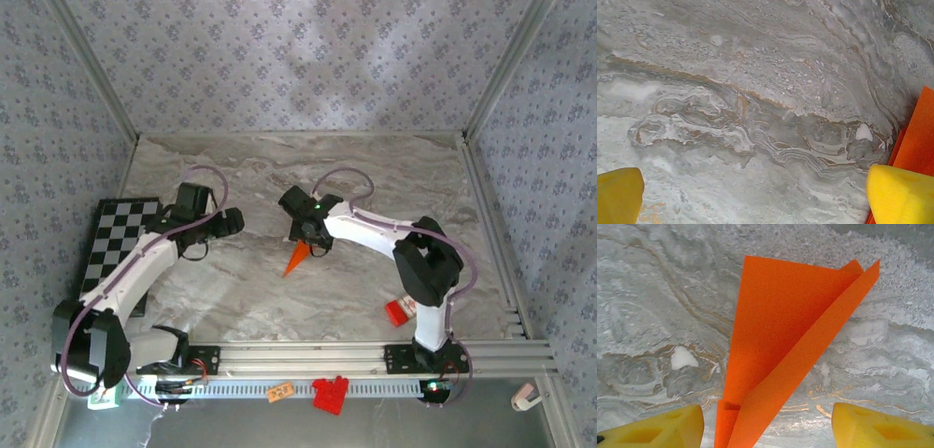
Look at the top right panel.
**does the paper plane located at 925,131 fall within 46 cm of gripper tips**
Yes

